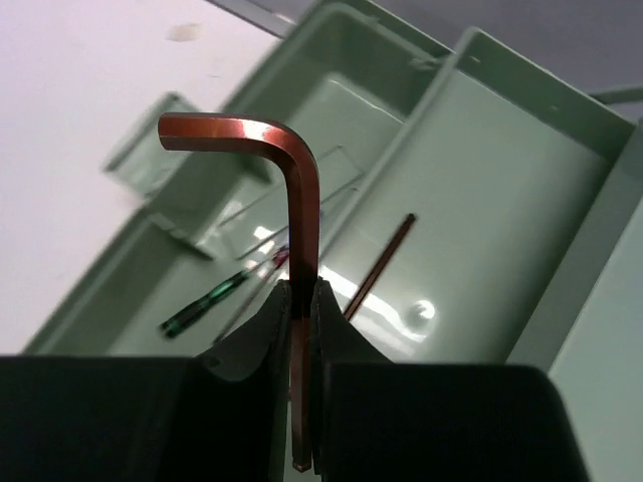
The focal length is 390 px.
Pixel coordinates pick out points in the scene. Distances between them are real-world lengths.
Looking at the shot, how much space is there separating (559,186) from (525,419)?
0.31 m

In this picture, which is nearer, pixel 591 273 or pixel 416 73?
pixel 591 273

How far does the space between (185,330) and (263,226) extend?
130 millimetres

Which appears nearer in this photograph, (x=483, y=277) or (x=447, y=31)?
(x=483, y=277)

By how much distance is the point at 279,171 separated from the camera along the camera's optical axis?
1.383 ft

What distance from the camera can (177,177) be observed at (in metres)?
0.32

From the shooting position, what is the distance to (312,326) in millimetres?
104

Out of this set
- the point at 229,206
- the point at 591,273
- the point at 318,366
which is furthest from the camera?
the point at 229,206

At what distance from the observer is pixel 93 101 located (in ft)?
1.44

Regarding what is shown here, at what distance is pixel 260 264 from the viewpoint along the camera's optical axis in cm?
40.1

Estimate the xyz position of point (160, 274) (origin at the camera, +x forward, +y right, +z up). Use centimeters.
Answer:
(38.5, -15.8, -2.7)

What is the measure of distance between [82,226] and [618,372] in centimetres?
46.5

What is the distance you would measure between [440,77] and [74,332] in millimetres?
339

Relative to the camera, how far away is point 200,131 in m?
0.11

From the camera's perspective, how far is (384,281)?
277 mm

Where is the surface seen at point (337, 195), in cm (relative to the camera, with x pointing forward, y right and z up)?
(41.8, 1.6, 5.5)

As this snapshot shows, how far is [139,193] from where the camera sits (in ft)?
1.04

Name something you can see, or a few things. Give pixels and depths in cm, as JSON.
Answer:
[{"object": "reddish-brown L-shaped hex key", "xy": [298, 196], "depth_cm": 11.9}, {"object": "thin green-handled precision screwdriver", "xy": [207, 302], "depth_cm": 38.7}]
